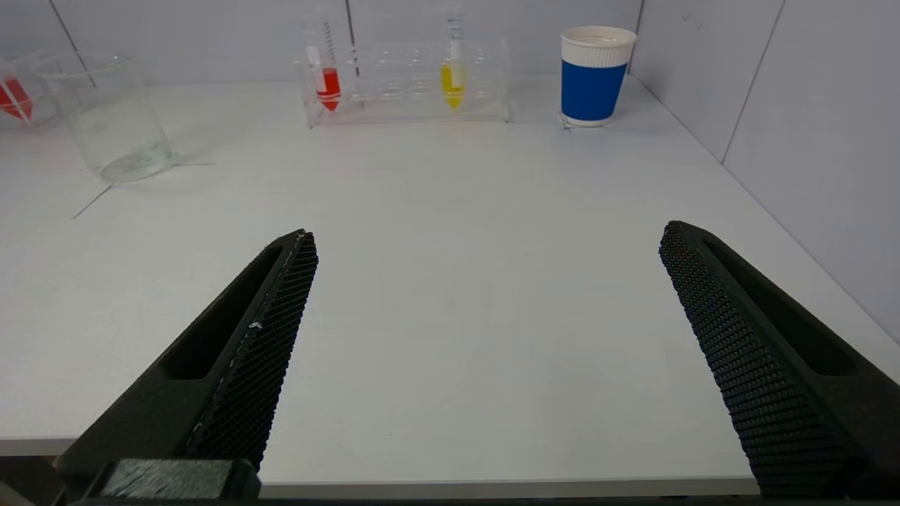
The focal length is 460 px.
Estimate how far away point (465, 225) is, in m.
0.37
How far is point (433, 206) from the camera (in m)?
0.39
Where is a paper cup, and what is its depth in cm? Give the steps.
Position in the image: (598, 46)
Endpoints: (562, 76), (623, 76)
Span in pixels = 623 − 562 = 61 px
Physical span ≈ 6.3 cm
Depth = focal length × physical span / span in pixels = 460 × 6.3 / 61 = 47.5 cm
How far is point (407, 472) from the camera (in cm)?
21.2
